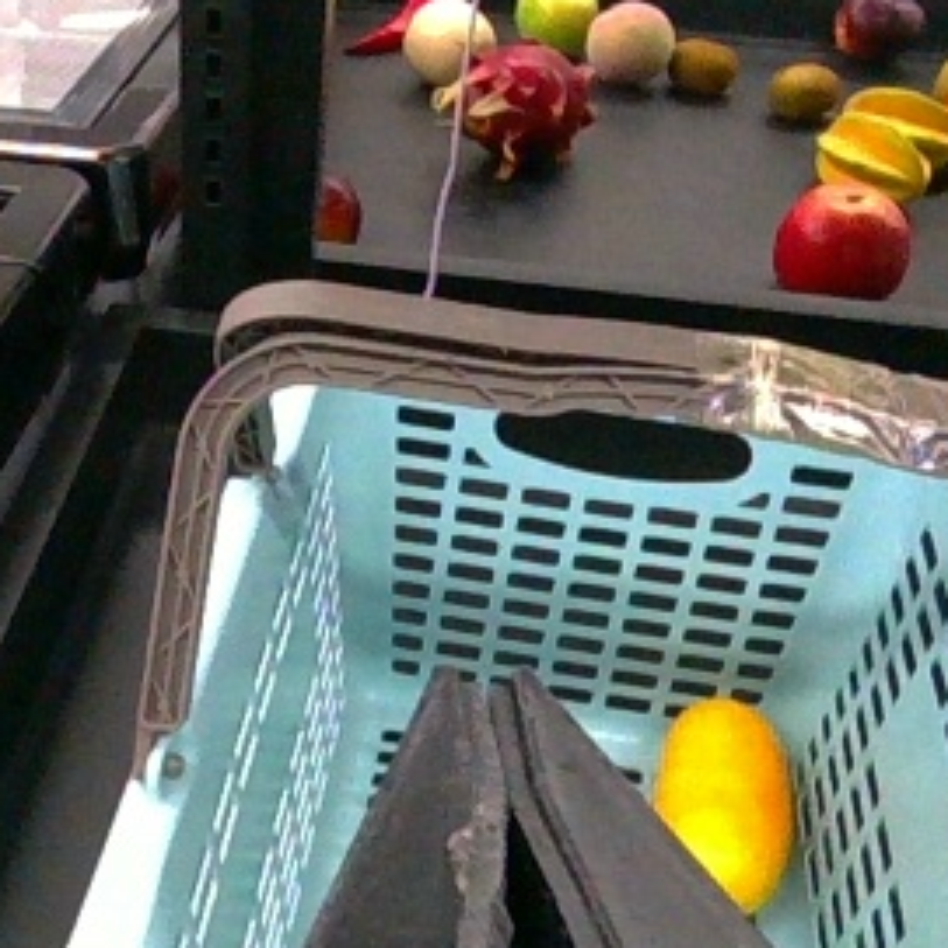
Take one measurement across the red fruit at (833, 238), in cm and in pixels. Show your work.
Physical span ~ 9.3 cm
Opposite edges: (779, 232), (911, 247)
Span in the image = sqrt((911 - 779)**2 + (247 - 232)**2) = 133 px
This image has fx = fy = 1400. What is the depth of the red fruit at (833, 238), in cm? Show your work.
Depth = focal length * physical span / span in the image = 1400 * 9.3 / 133 = 97.9 cm
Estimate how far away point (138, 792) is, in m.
0.390
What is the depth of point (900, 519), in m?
0.567
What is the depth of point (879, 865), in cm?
51.8
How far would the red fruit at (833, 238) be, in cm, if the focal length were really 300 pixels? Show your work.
Depth = focal length * physical span / span in the image = 300 * 9.3 / 133 = 21.0 cm
